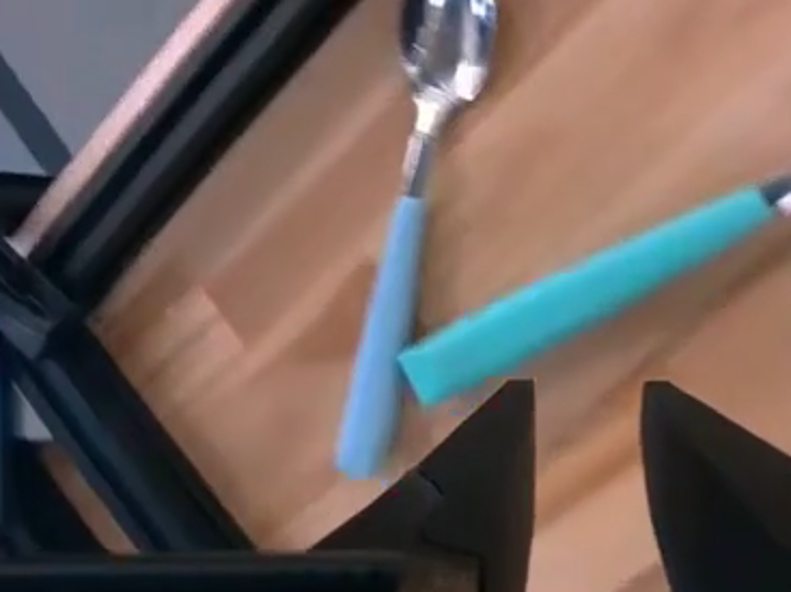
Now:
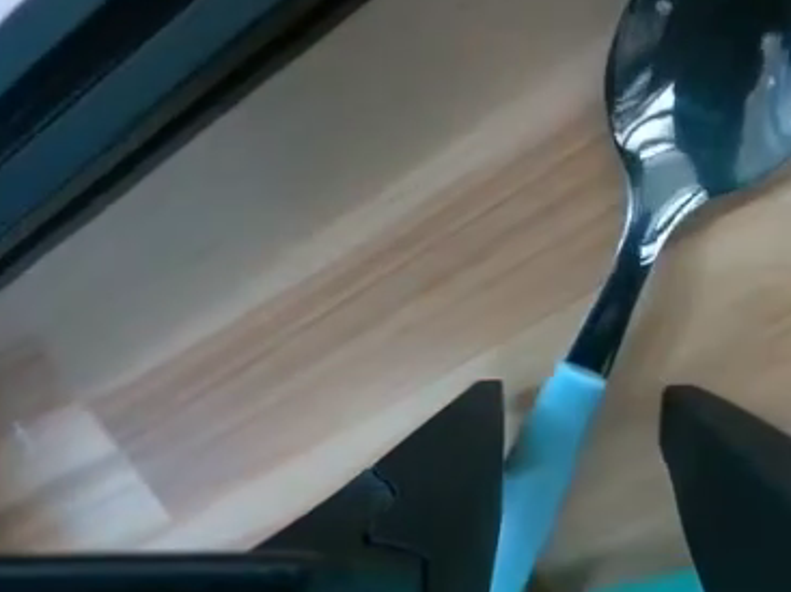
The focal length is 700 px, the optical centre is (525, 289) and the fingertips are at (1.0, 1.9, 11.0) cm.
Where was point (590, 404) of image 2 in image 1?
[417, 213]
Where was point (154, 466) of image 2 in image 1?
[235, 314]
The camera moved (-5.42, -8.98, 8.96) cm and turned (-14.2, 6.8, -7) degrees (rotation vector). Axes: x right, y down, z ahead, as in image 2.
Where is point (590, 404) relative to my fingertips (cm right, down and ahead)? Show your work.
In image 1: (417, 213)
Lens distortion: small
With the camera's turn undone = (417, 213) rotated by (14.2, -6.8, 7) degrees = (342, 5)
Disparity in y = 5 - 404 = -399 px
Pixels from centre = 5 - 289 = -284 px
Depth = (focal length · move down - pixels from centre · move ahead) / disparity = (700 · (-8.98) - (-284) · 8.96) / (-399) = (-6286 - (-2544.64)) / (-399) = -3741.36 / (-399) = 9.4 cm
Right of the camera = (x - centre x) · depth / focal length = (590 - 525) · 9.4 / 700 = 0.9 cm
Down from the camera = (y - centre y) · depth / focal length = (404 - 289) · 9.4 / 700 = 1.5 cm
From the fingertips = (right, down, depth) - fingertips = (0.9, 1.5, 9.4) - (1.0, 1.9, 11.0) = (-0.1, -0.4, -1.6) cm
If I closed now, would that point be between the fingertips? yes
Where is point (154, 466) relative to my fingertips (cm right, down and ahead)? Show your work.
In image 1: (235, 314)
Lens distortion: small
With the camera's turn undone = (235, 314) rotated by (14.2, -6.8, 7) degrees = (132, 90)
Disparity in y = 90 - 466 = -376 px
Pixels from centre = 90 - 289 = -199 px
Depth = (focal length · move down - pixels from centre · move ahead) / disparity = (700 · (-8.98) - (-199) · 8.96) / (-376) = (-6286 - (-1783.04)) / (-376) = -4502.96 / (-376) = 12.0 cm
Right of the camera = (x - centre x) · depth / focal length = (154 - 525) · 12.0 / 700 = -6.4 cm
Down from the camera = (y - centre y) · depth / focal length = (466 - 289) · 12.0 / 700 = 3.0 cm
From the fingertips = (right, down, depth) - fingertips = (-6.4, 3.0, 12.0) - (1.0, 1.9, 11.0) = (-7.4, 1.1, 1.0) cm
If I closed now, would that point be between the fingertips? no
